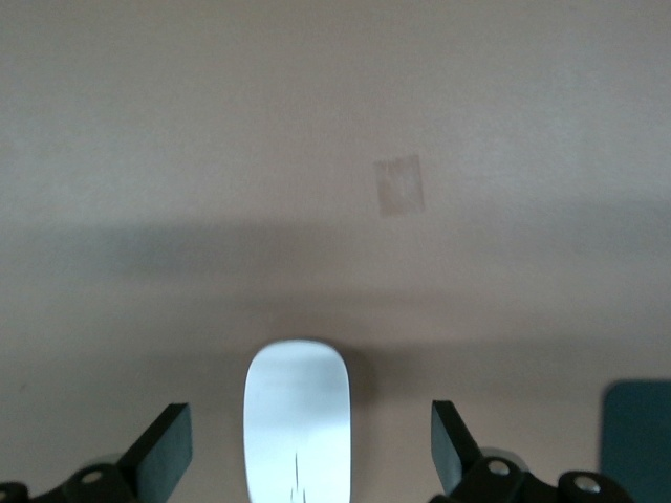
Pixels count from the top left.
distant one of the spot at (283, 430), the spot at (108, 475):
The spot at (283, 430).
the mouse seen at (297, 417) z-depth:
9 in.
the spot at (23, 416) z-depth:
10 in.
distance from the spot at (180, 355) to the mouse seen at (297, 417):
3 in.
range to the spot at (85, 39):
8 in.
